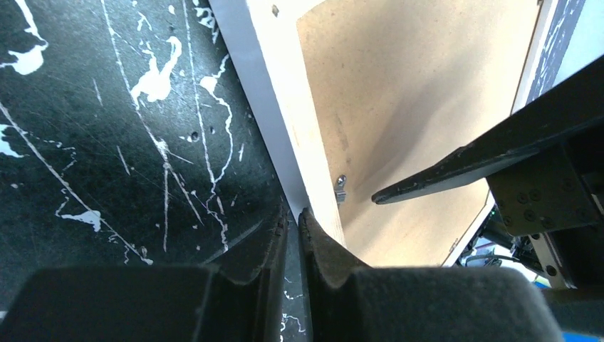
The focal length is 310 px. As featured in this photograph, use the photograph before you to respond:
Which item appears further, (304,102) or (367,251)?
(367,251)

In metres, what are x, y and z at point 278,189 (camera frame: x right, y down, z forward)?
(-0.009, 0.007, 0.152)

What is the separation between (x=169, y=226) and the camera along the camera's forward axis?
117 mm

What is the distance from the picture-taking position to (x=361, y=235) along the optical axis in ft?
0.709

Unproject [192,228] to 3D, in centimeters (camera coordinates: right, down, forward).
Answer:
(-4.2, 2.2, 12.4)

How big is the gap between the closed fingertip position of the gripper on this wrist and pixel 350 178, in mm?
45

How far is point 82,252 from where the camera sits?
0.321 feet

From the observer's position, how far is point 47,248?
9.0 cm

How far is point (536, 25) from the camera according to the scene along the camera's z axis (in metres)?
0.312

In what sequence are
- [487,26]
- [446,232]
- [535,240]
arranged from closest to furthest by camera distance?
1. [535,240]
2. [487,26]
3. [446,232]

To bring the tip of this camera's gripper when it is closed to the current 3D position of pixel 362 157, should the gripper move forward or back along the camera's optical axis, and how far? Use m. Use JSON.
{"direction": "forward", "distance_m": 0.028}

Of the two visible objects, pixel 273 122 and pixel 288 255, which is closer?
pixel 273 122

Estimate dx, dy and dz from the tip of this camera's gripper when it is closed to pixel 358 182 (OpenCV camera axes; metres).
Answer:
(0.040, -0.013, 0.035)

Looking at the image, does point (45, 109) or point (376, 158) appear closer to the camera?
point (45, 109)

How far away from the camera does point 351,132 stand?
0.523ft

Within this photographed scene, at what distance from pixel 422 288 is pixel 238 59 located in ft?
0.306

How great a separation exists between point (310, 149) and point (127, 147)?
0.066 metres

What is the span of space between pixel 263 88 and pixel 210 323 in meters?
0.080

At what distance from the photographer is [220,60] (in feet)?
0.344

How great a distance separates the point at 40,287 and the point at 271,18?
8.5 cm

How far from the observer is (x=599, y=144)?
13.8 centimetres

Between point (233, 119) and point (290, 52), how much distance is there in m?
0.034

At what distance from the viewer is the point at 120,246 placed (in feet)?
0.348

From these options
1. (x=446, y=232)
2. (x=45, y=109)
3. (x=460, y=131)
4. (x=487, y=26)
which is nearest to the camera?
(x=45, y=109)

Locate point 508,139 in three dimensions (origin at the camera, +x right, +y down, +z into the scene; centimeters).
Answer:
(9.5, -1.6, 13.7)

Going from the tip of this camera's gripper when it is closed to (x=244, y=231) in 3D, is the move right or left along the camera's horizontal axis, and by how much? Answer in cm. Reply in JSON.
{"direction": "left", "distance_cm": 2.2}

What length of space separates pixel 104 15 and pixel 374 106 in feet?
0.414
